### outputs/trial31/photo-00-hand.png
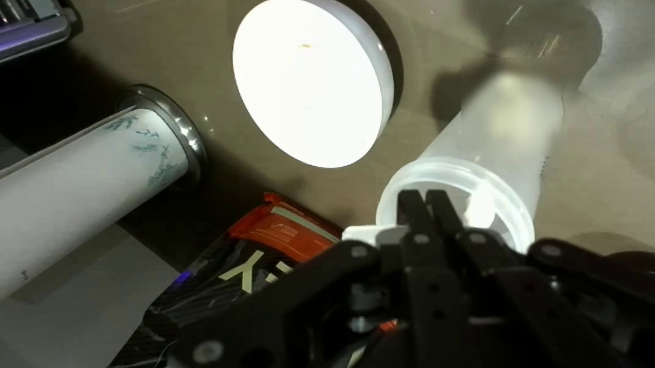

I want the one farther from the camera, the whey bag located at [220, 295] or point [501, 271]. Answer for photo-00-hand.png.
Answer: the whey bag located at [220, 295]
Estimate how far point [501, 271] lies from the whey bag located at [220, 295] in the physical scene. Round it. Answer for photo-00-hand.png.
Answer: about 45 cm
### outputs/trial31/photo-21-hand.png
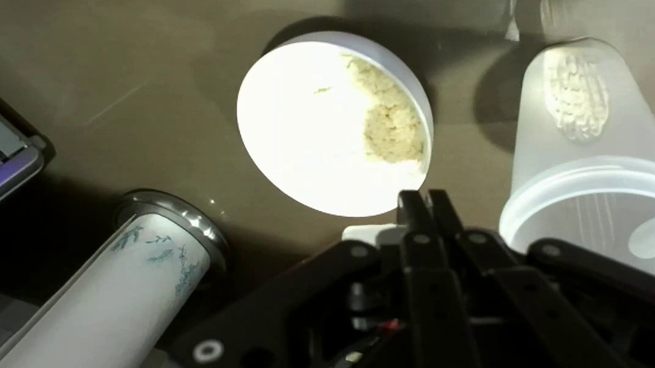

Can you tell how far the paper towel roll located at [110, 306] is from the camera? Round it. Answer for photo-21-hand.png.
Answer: about 51 cm
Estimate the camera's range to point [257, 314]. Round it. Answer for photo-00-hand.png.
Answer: about 10 cm
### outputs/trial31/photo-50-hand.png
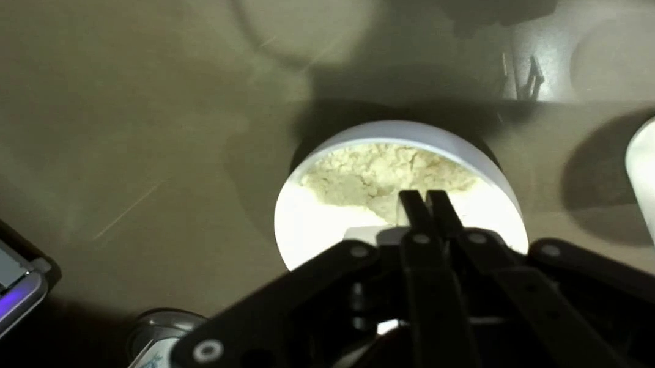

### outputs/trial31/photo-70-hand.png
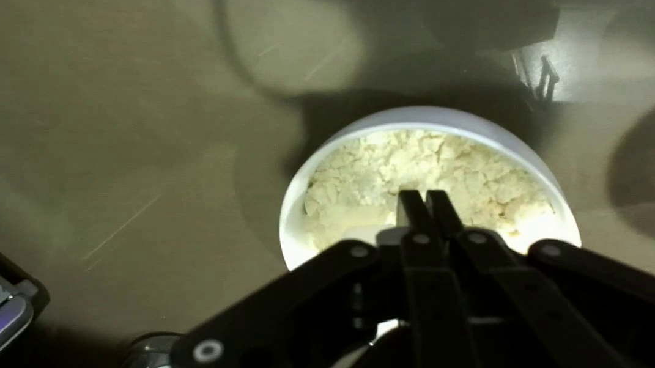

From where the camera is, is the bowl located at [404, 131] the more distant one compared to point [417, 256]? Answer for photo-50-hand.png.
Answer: yes
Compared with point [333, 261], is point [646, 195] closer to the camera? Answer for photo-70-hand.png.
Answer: no
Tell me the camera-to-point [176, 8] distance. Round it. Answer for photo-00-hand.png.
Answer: about 54 cm
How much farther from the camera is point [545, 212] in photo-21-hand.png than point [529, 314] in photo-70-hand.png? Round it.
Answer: 17 cm
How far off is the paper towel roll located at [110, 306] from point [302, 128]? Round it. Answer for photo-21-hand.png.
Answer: about 32 cm
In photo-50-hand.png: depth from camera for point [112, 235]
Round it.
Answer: about 48 cm
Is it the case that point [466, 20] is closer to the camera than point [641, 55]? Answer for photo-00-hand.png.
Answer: no
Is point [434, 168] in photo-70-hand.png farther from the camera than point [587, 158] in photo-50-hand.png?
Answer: no
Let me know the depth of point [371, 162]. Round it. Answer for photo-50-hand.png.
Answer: about 27 cm
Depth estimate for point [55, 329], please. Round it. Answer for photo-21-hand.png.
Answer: about 48 cm
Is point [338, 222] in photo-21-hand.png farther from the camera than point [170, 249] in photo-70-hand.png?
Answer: yes
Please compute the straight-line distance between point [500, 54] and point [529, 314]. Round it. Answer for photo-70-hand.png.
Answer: about 19 cm
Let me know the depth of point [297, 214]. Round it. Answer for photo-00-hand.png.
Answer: about 60 cm
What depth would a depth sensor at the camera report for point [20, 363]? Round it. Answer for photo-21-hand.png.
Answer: about 45 cm
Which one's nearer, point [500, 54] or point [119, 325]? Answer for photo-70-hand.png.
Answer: point [500, 54]
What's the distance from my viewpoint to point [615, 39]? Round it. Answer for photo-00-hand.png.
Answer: about 31 cm
